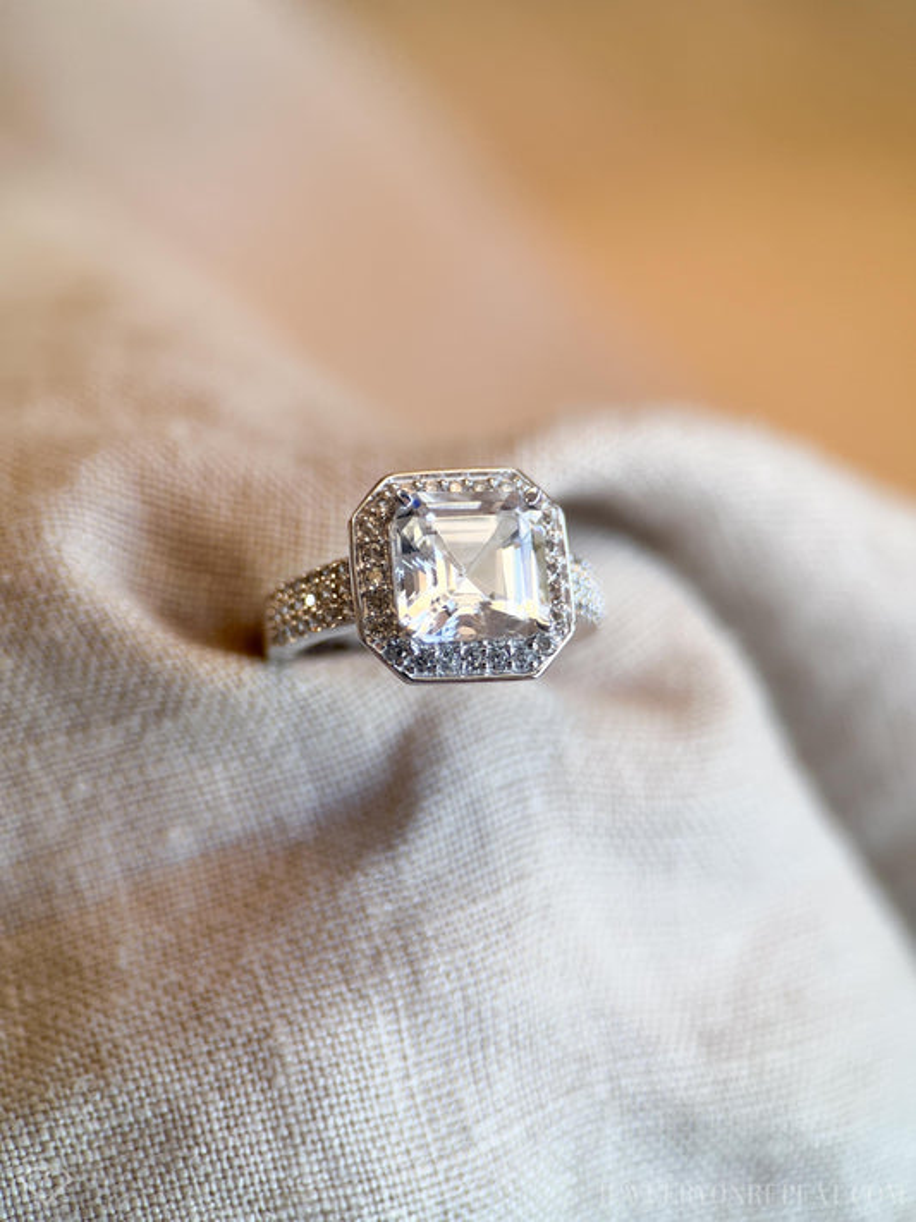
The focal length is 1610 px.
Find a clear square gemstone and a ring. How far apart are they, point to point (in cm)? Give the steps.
Clear square gemstone: at (470, 566), depth ~ 9.1 cm
Ring: at (447, 581), depth ~ 9.1 cm
Offset in the image plane ~ 0.2 cm
Depth offset = 9.1 - 9.1 = 0.0 cm
Total distance = sqrt(offset in the image plane**2 + depth offset**2) = sqrt(0.2**2 + 0.0**2) = 0.2 cm
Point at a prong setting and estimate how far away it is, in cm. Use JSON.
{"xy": [470, 636], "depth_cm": 9.0}
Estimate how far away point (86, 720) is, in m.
0.09
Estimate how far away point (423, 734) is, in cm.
9.2
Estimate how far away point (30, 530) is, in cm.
9.0
